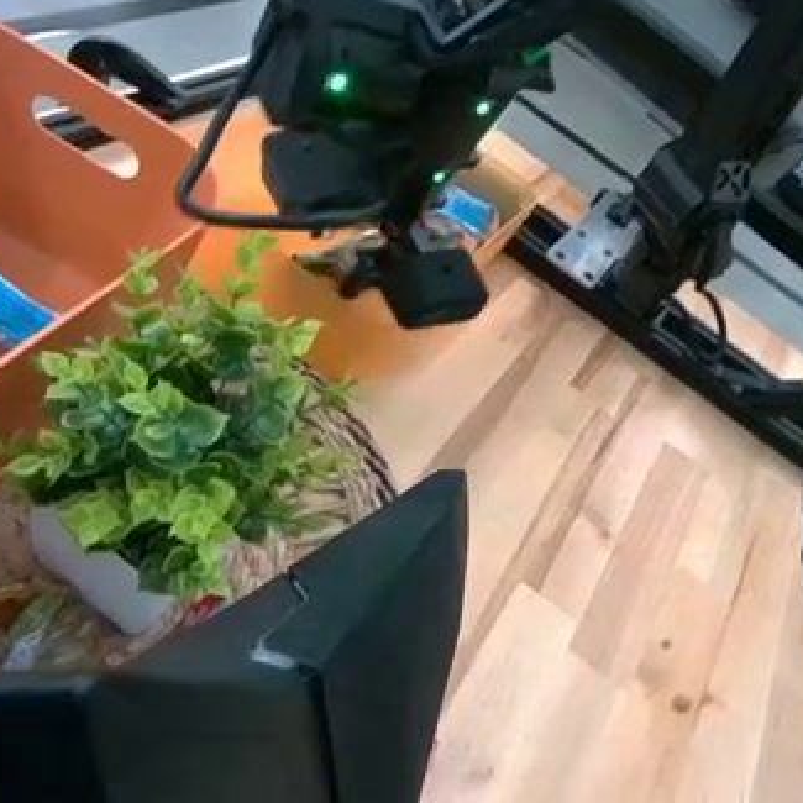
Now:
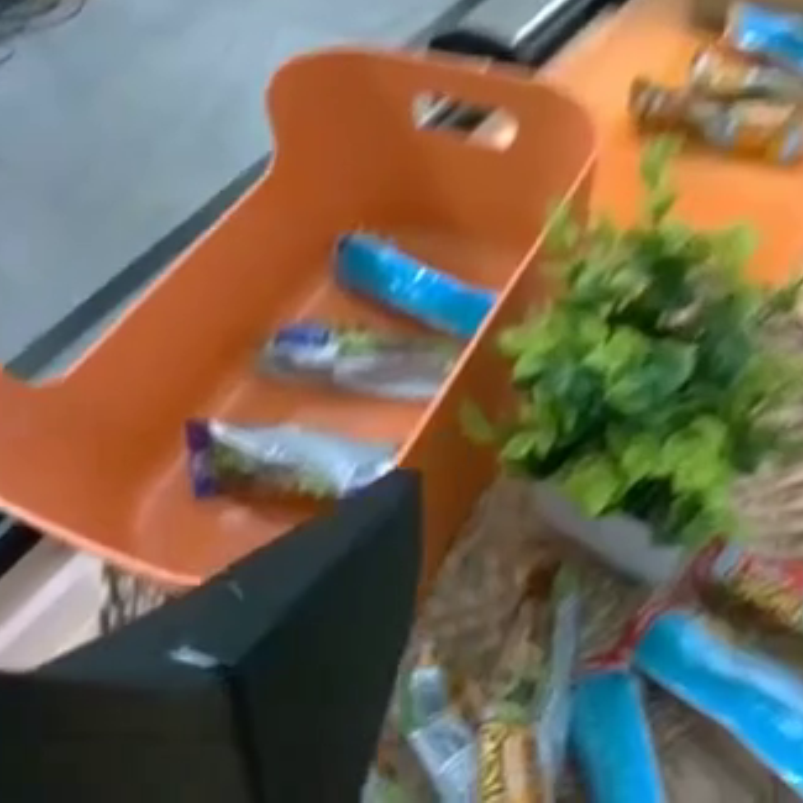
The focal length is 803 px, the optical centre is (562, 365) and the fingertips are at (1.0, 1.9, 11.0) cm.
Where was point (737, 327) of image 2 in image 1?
[276, 409]
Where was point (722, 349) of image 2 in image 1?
[258, 425]
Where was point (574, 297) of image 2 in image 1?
[134, 341]
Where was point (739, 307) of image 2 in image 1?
[283, 393]
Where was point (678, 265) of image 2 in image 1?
[241, 342]
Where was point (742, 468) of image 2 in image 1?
[247, 533]
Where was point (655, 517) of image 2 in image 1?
[150, 562]
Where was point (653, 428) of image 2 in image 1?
[170, 478]
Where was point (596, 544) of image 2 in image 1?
[81, 582]
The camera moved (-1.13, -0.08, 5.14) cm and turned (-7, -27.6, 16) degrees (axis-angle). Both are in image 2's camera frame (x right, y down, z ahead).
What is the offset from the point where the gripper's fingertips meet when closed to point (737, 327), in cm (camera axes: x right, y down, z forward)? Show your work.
Same point in image 1: (276, 409)
Lens distortion: small
Without the rotation = (276, 409) rotated by (7, 27.6, -16) degrees = (679, 331)
Disparity in x = 679 - 737 = -58 px
Pixels from centre = 679 - 562 = 117 px
Depth = (focal length * move right - pixels from centre * move ahead) / disparity = (803 * (-1.13) - 117 * 5.14) / (-58) = (-907.39 - 601.38) / (-58) = -1508.77 / (-58) = 26.0 cm
Right of the camera = (x - centre x) * depth / focal length = (737 - 562) * 26.0 / 803 = 5.7 cm
Down from the camera = (y - centre y) * depth / focal length = (327 - 365) * 26.0 / 803 = -1.2 cm
From the fingertips = (right, down, depth) - fingertips = (5.7, -1.2, 26.0) - (1.0, 1.9, 11.0) = (4.7, -3.1, 15.0) cm
If I closed now, would that point be between the fingertips? no
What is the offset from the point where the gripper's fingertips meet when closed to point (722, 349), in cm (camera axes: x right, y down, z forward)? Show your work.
Same point in image 1: (258, 425)
Lens distortion: small
Without the rotation = (258, 425) rotated by (7, 27.6, -16) degrees = (668, 349)
Disparity in x = 668 - 722 = -54 px
Pixels from centre = 668 - 562 = 106 px
Depth = (focal length * move right - pixels from centre * move ahead) / disparity = (803 * (-1.13) - 106 * 5.14) / (-54) = (-907.39 - 544.84) / (-54) = -1452.23 / (-54) = 26.9 cm
Right of the camera = (x - centre x) * depth / focal length = (722 - 562) * 26.9 / 803 = 5.4 cm
Down from the camera = (y - centre y) * depth / focal length = (349 - 365) * 26.9 / 803 = -0.5 cm
From the fingertips = (right, down, depth) - fingertips = (5.4, -0.5, 26.9) - (1.0, 1.9, 11.0) = (4.4, -2.4, 15.9) cm
If I closed now, would that point be between the fingertips? no
